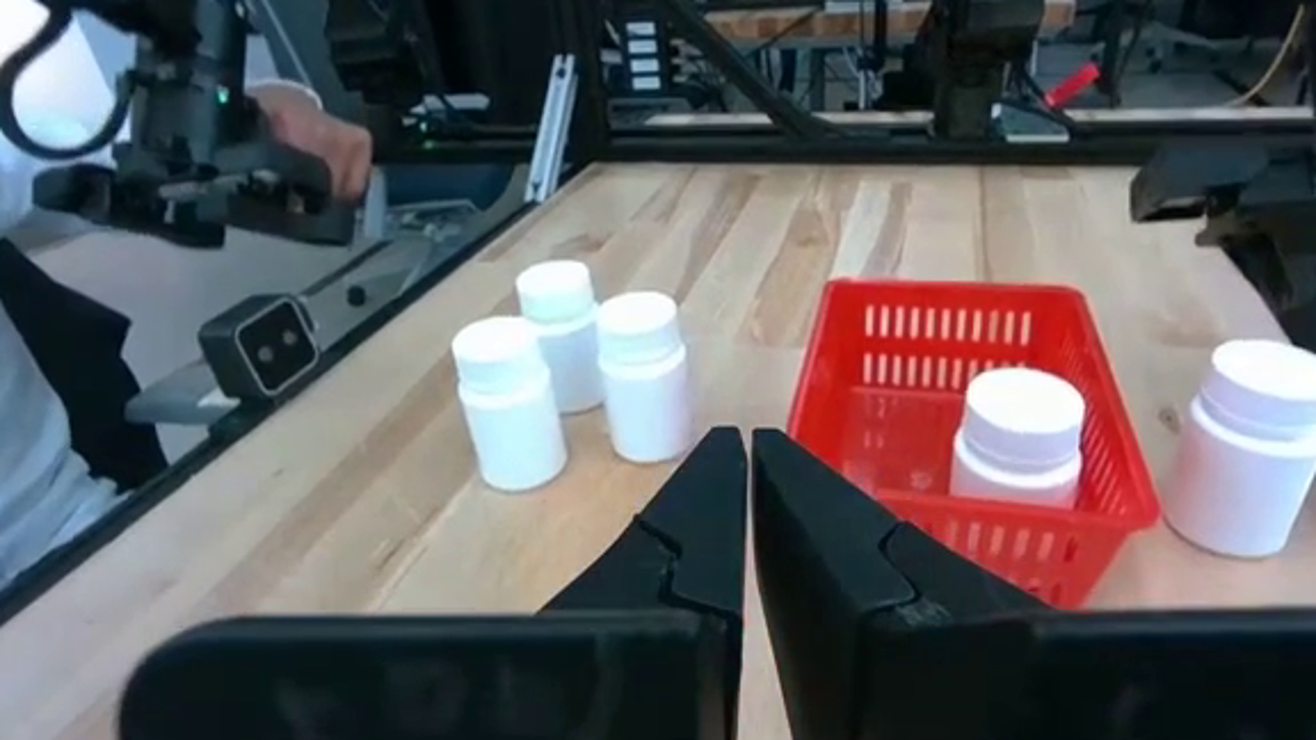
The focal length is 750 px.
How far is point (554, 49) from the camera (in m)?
0.720
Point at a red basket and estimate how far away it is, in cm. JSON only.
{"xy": [910, 336], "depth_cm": 35.7}
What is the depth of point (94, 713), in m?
0.253
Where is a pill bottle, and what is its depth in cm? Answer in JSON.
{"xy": [1255, 425], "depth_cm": 24.3}
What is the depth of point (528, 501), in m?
0.329
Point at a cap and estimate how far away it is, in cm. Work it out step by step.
Position in the image: (554, 284)
Endpoints: (517, 291), (592, 291)
Apparent size = 592 − 517 = 75 px
Real size ≈ 3.6 cm
Distance from the camera = focal length × real size ÷ apparent size = 750 × 3.6 ÷ 75 = 36.0 cm
